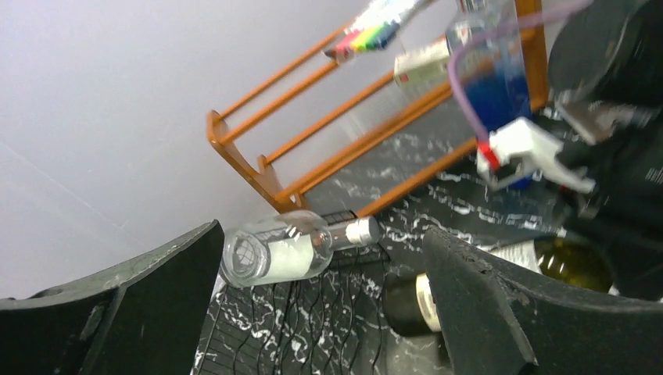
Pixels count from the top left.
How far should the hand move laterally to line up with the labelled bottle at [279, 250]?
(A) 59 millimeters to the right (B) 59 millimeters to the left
B
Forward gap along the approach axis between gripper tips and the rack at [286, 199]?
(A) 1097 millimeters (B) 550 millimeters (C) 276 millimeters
C
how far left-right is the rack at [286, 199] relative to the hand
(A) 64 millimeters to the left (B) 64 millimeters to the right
A
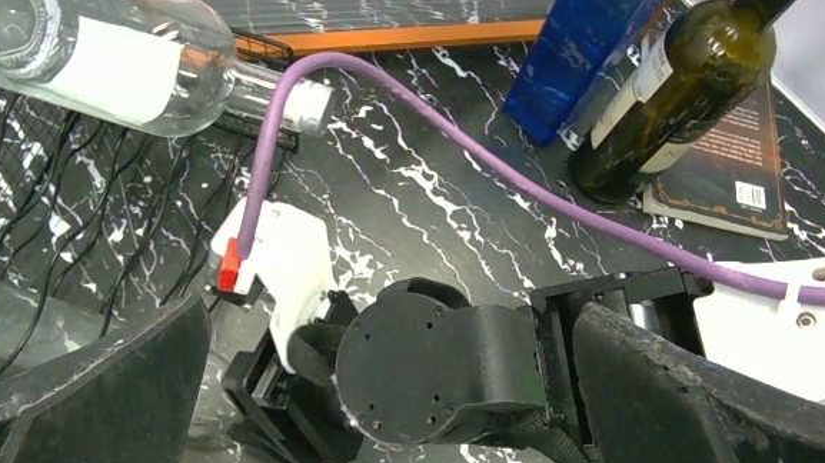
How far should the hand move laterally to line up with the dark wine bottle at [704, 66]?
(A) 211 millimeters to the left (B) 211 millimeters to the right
B
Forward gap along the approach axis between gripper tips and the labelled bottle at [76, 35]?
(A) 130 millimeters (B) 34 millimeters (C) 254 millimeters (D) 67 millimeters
C
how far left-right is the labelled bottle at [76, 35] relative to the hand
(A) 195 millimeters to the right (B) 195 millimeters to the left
B
